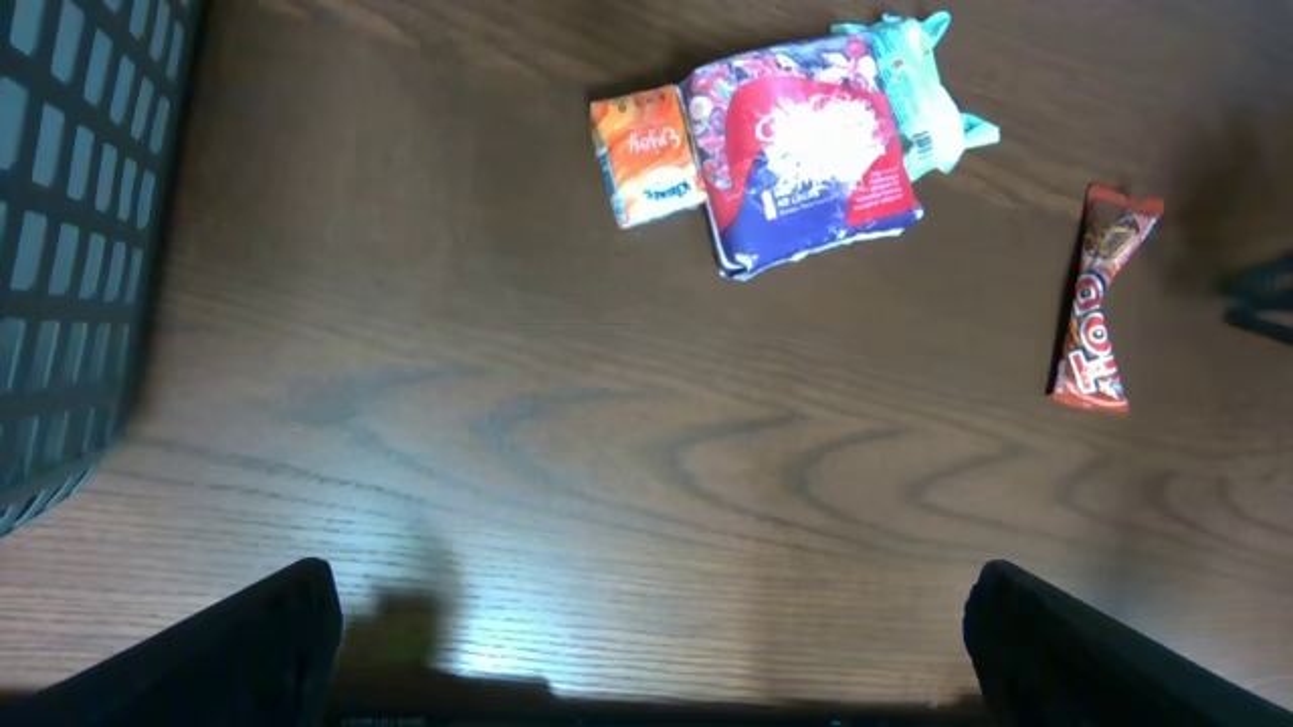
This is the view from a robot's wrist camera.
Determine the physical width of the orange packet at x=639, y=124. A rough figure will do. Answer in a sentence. A grasp on the orange packet at x=639, y=124 requires a jaw opening of about 5 centimetres.
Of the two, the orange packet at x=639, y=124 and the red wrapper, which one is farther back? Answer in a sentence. Comparing the red wrapper and the orange packet at x=639, y=124, the more distant object is the red wrapper.
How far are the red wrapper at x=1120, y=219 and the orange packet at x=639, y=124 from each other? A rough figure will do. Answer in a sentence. The segment joining the red wrapper at x=1120, y=219 and the orange packet at x=639, y=124 has a length of 41 centimetres.
